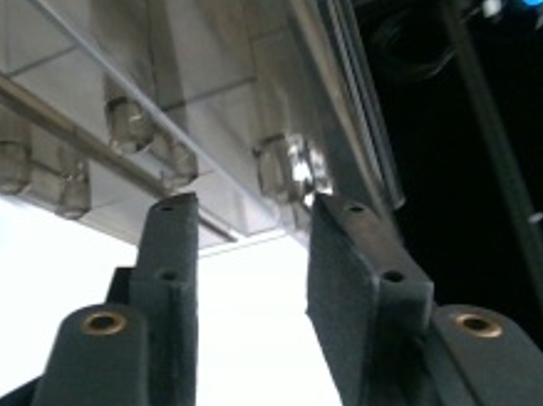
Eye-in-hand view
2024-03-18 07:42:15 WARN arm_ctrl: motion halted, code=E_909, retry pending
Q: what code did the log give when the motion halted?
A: the log gave the code E_909.
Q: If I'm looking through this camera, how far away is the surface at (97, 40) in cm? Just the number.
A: 8.2
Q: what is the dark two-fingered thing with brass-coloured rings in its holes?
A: a robot gripper
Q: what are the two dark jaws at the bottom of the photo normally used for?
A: gripping things
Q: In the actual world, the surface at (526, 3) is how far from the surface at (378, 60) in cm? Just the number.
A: 36.9
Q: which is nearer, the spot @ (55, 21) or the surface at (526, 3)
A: spot @ (55, 21)
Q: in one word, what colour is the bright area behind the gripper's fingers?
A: white
